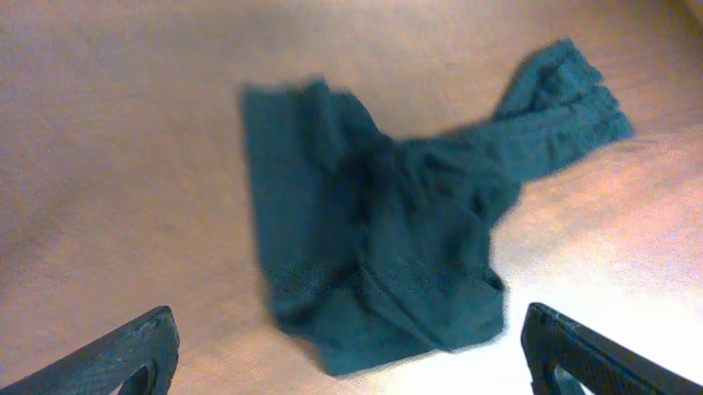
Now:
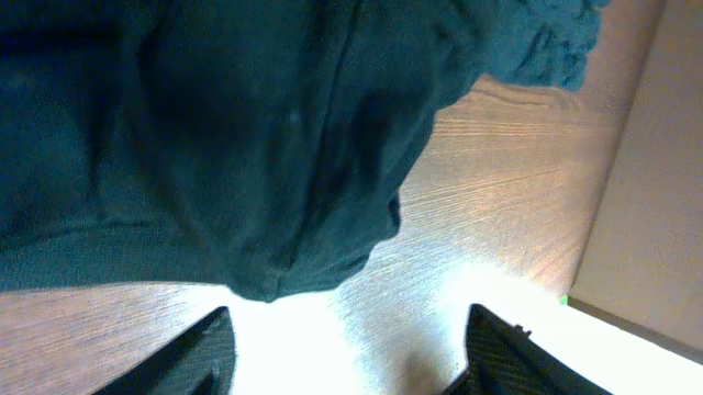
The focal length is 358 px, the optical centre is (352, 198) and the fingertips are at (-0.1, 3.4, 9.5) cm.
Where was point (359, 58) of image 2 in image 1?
[431, 228]
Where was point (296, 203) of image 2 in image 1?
[440, 294]
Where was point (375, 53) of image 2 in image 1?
[436, 224]
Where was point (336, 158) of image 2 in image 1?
[442, 270]
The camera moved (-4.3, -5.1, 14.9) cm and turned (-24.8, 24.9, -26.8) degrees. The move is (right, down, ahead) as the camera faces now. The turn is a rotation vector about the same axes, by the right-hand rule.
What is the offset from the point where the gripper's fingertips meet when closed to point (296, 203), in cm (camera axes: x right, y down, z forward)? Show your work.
In image 1: (440, 294)
Lens distortion: small
Without the rotation = (440, 294) rotated by (24.8, -24.9, 26.8) degrees = (269, 131)
Disparity in y = 131 - 203 = -72 px
Pixels from centre = 131 - 198 = -67 px
Depth = (focal length * move down - pixels from centre * move ahead) / disparity = (358 * (-5.1) - (-67) * 14.9) / (-72) = (-1825.8 - (-998.3)) / (-72) = -827.5 / (-72) = 11.5 cm
Right of the camera = (x - centre x) * depth / focal length = (296 - 352) * 11.5 / 358 = -1.8 cm
Down from the camera = (y - centre y) * depth / focal length = (203 - 198) * 11.5 / 358 = 0.2 cm
From the fingertips = (right, down, depth) - fingertips = (-1.8, 0.2, 11.5) - (-0.1, 3.4, 9.5) = (-1.7, -3.2, 2.0) cm
Between the fingers? no
